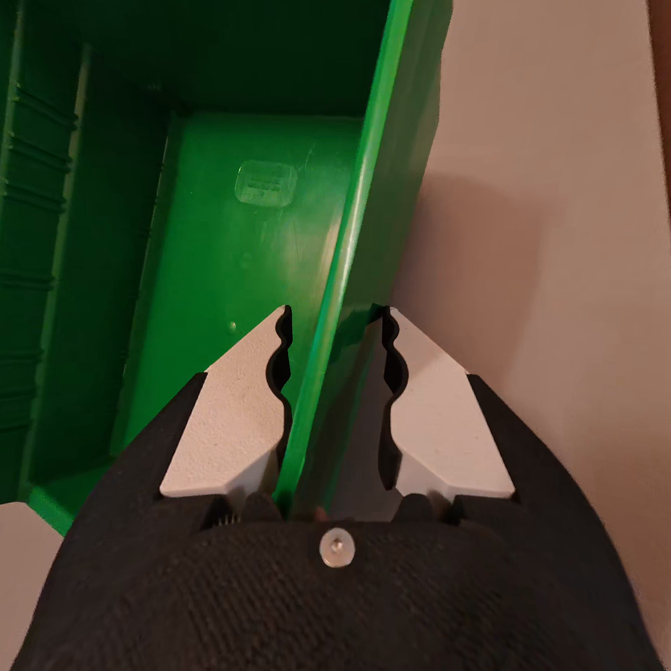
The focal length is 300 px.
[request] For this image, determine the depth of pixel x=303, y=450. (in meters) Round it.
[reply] 0.08m
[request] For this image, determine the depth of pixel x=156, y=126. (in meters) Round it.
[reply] 0.20m
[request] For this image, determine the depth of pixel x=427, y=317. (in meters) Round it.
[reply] 0.18m
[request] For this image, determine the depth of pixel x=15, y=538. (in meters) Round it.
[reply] 0.27m
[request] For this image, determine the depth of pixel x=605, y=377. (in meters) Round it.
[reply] 0.16m
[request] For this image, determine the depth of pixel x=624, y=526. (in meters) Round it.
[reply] 0.15m
